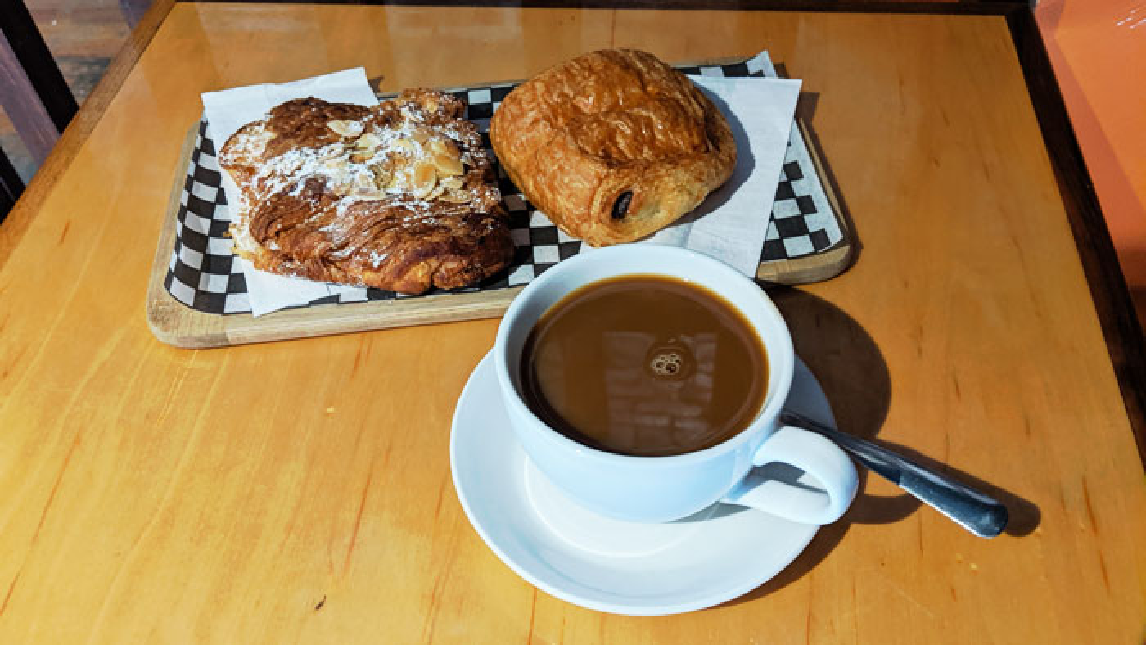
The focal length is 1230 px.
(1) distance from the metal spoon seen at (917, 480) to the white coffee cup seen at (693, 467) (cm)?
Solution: 9.1 centimetres
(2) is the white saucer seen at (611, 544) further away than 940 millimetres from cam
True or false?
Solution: False
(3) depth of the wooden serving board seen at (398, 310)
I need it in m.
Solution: 0.575 metres
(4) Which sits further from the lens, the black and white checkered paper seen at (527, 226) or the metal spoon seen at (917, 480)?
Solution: The black and white checkered paper
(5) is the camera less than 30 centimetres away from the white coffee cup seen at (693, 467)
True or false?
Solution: False
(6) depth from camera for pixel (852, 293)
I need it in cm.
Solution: 58.8 centimetres
